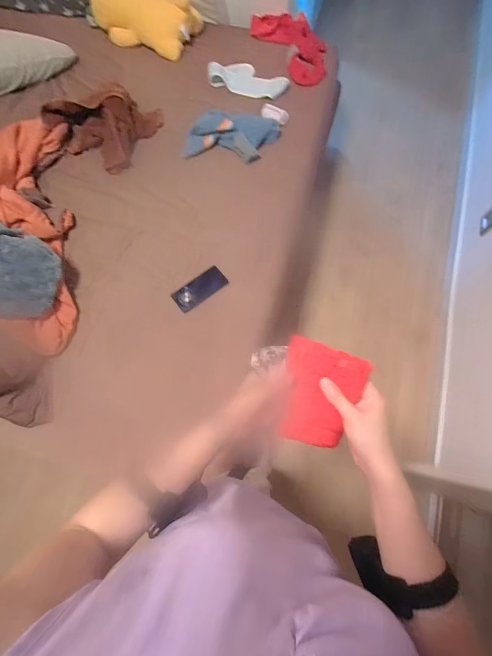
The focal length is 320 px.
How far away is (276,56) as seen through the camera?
124.3 centimetres

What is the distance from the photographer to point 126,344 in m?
0.959

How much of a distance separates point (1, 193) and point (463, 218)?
1.787 m

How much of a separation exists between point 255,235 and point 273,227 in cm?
6.3

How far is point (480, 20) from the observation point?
1.824 metres

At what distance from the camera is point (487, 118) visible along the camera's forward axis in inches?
63.86

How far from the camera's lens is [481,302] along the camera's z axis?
1131 mm

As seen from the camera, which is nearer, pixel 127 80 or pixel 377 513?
pixel 377 513

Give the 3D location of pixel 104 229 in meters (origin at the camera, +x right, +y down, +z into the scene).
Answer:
(-0.456, -0.318, 1.033)

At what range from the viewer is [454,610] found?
0.937m

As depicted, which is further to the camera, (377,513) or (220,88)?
(220,88)

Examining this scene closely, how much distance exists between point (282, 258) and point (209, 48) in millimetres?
968

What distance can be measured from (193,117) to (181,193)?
0.318m

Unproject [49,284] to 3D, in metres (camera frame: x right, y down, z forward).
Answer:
(-0.540, -0.120, 0.882)

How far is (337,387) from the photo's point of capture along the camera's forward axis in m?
0.388

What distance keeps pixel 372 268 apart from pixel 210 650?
4.777ft

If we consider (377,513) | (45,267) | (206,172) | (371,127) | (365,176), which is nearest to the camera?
(377,513)

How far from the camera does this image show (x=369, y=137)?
1945mm

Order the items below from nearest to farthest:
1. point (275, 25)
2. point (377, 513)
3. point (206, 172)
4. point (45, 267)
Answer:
point (377, 513) → point (45, 267) → point (206, 172) → point (275, 25)

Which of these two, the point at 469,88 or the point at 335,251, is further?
the point at 469,88

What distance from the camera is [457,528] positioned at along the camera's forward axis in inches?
39.96

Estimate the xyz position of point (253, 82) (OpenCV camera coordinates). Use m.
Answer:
(0.027, -0.902, 1.179)

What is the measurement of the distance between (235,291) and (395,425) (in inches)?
34.44
